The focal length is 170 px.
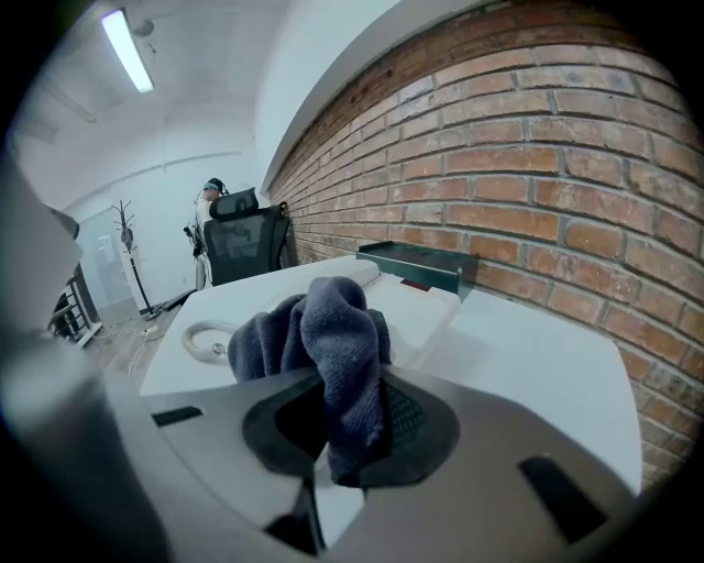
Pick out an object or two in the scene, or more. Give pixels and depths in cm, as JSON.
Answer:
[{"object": "bunched dark blue cloth", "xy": [325, 329], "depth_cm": 8.2}]

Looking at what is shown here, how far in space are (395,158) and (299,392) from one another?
55.0 cm

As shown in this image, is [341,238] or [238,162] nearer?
[341,238]

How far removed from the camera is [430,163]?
33.3 cm

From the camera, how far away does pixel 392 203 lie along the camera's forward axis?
471 millimetres

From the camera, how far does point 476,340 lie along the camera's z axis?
19.1cm

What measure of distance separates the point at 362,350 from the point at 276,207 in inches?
68.33

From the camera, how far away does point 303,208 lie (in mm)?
1112

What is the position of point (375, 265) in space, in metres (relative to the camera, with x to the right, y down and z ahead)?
(0.028, -0.022, 0.223)

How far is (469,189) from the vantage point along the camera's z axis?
0.284 meters

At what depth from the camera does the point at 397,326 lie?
0.479 ft

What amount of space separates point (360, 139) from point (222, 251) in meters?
1.011

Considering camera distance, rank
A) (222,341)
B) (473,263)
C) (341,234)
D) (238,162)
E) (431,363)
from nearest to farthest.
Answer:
(431,363) < (222,341) < (473,263) < (341,234) < (238,162)

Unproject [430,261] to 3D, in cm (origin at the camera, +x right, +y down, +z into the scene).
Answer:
(14.5, -4.0, 30.1)

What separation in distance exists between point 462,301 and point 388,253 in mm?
187

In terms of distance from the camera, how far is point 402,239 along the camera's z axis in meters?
0.477

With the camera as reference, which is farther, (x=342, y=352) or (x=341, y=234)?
(x=341, y=234)

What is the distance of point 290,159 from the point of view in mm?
1126
